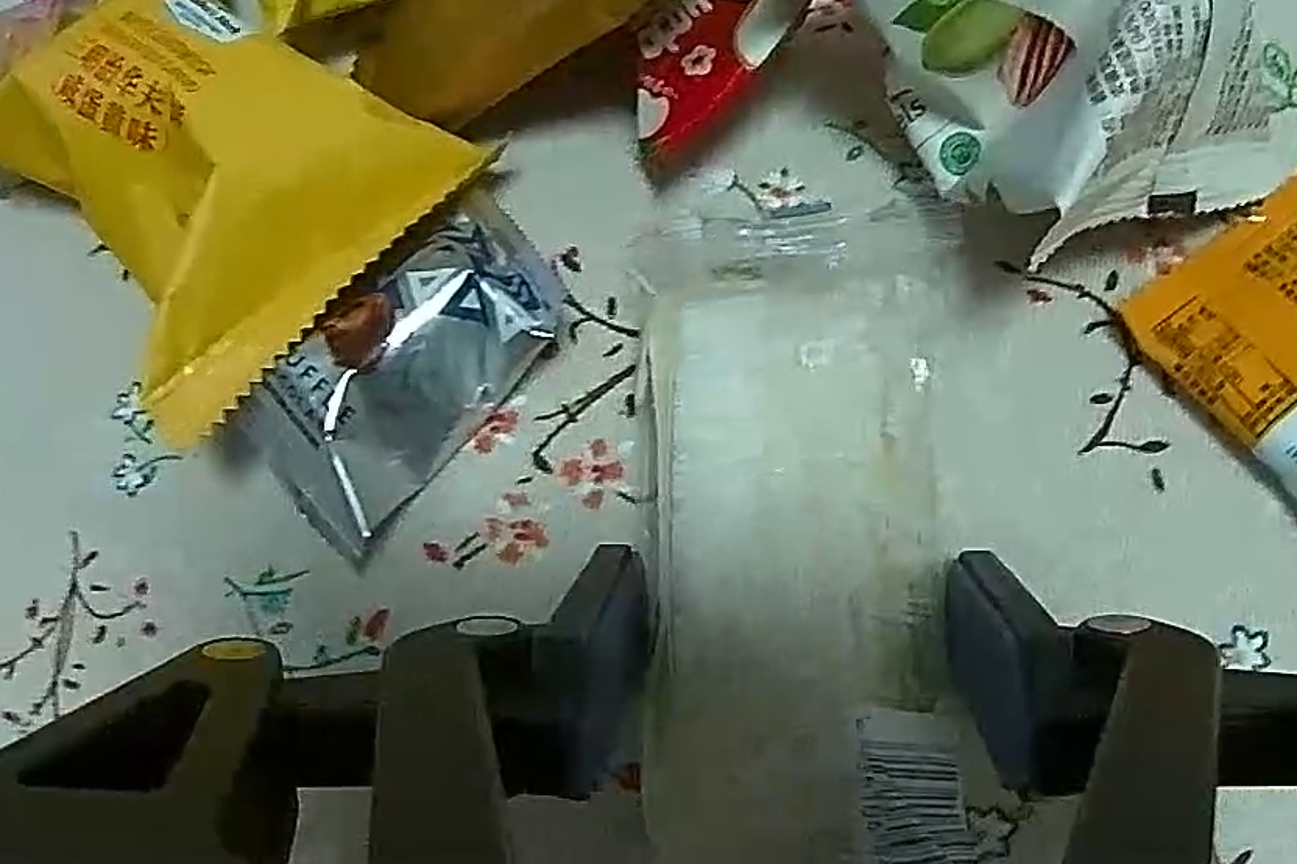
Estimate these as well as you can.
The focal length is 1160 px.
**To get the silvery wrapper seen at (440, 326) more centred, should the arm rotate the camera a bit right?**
No.

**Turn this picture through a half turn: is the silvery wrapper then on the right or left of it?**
Right.

